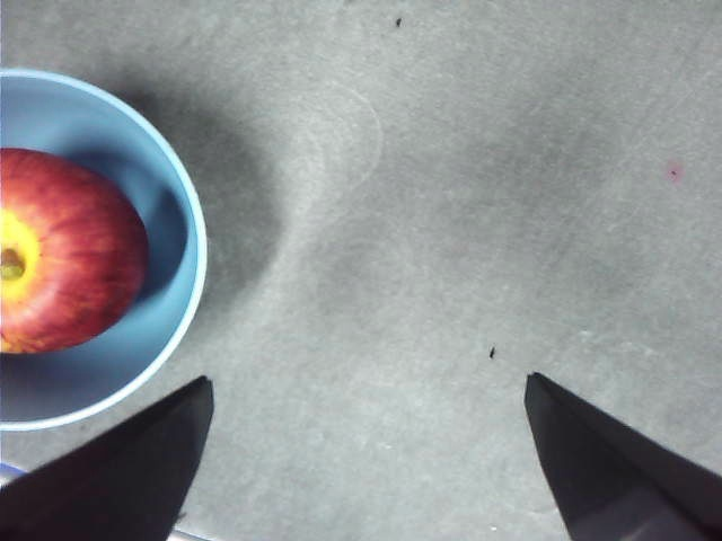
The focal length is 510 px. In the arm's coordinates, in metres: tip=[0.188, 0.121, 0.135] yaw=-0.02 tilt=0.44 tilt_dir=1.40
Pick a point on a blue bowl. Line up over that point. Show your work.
Blue bowl: pixel (56, 113)
Going straight down, the gripper lands at: (352, 348)
Error right in the image: about -0.116 m
Error up in the image: about 0.091 m
Image right, in the arm's axes = (cos(yaw), sin(yaw)) = (cos(-0.02), sin(-0.02)) = (1.000, -0.020)
Image up, in the arm's axes = (-sin(yaw), cos(yaw)) = (0.020, 1.000)
Move = error right * image right + error up * image up = -0.116 * (1.000, -0.020) + 0.091 * (0.020, 1.000) = (-0.114, 0.093) m
New position = tip + move = (0.188, 0.121) + (-0.114, 0.093) = (0.074, 0.214) m
Distance to move = sqrt((-0.114)^2 + 0.093^2) = 0.147 m
Lined up to begin with (within 0.02 m)? 0.147 >= 0.02, so no
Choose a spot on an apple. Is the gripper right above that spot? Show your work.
Apple: pixel (73, 239)
Going straight down, the gripper lands at: (352, 348)
Error right in the image: about -0.094 m
Error up in the image: about 0.040 m
Image right, in the arm's axes = (cos(yaw), sin(yaw)) = (cos(-0.02), sin(-0.02)) = (1.000, -0.020)
Image up, in the arm's axes = (-sin(yaw), cos(yaw)) = (0.020, 1.000)
Move = error right * image right + error up * image up = -0.094 * (1.000, -0.020) + 0.040 * (0.020, 1.000) = (-0.093, 0.042) m
New position = tip + move = (0.188, 0.121) + (-0.093, 0.042) = (0.095, 0.163) m
Distance to move = sqrt((-0.093)^2 + 0.042^2) = 0.102 m
Lined up (within 0.02 m)? 0.102 >= 0.02, so no
